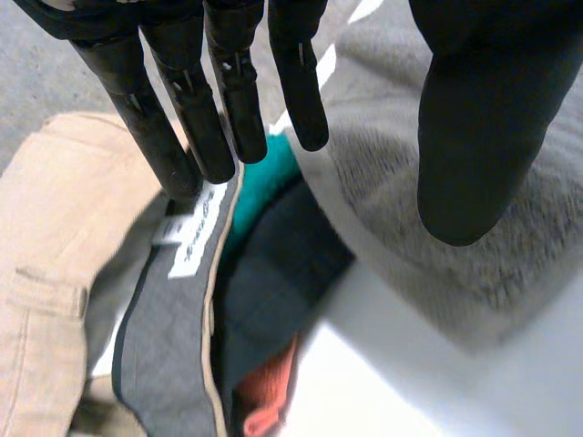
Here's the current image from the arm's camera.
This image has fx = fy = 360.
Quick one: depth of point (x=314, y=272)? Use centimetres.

17.4 centimetres

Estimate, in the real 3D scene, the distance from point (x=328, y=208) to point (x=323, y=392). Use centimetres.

8.9 centimetres

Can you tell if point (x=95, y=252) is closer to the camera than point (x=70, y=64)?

Yes

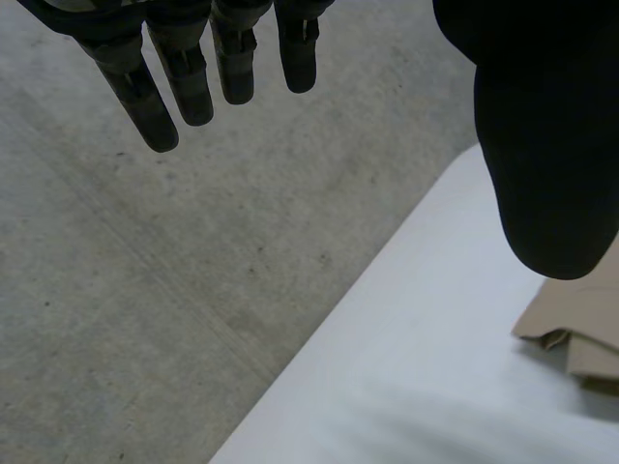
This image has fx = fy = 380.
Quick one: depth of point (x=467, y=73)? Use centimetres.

96.7 centimetres

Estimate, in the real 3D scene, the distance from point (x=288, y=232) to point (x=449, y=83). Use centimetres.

58.7 centimetres

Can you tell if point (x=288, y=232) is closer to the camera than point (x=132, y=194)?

No

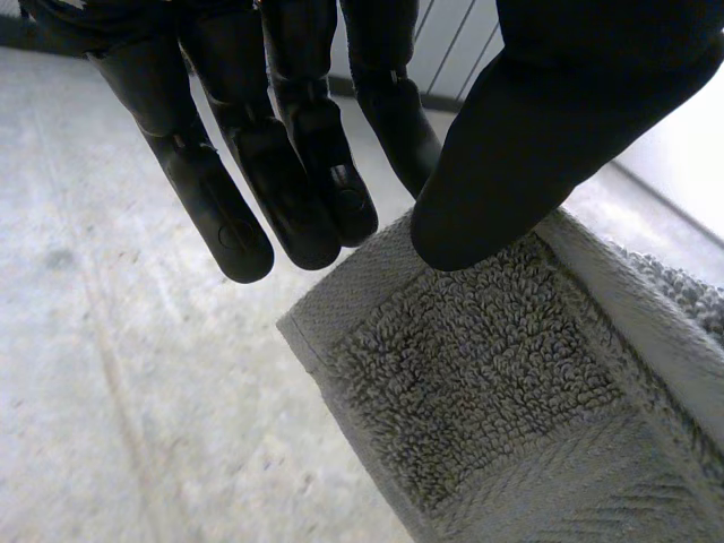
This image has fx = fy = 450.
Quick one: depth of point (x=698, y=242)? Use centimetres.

206.7 centimetres

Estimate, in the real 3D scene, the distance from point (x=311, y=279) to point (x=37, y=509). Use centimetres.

55.3 centimetres

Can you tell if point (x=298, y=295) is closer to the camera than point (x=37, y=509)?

No

